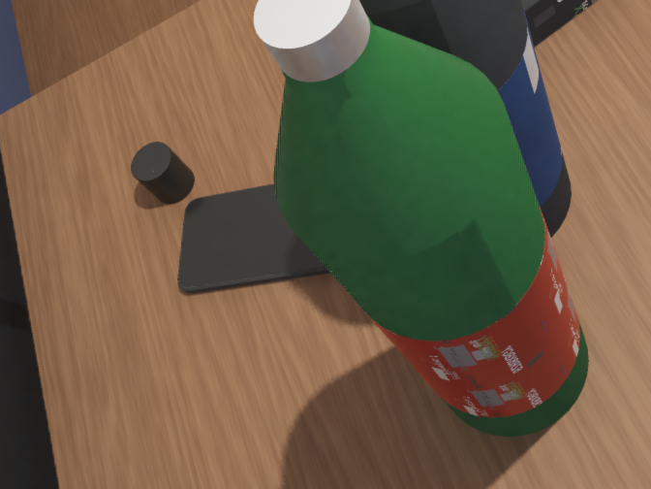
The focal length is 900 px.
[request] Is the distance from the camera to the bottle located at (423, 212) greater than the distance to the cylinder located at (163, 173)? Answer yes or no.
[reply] no
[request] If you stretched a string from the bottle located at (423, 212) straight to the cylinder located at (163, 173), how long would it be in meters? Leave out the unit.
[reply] 0.369
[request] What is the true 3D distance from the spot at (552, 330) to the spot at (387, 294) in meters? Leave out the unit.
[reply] 0.115
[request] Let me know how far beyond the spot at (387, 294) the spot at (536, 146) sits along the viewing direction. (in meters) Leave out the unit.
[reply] 0.134
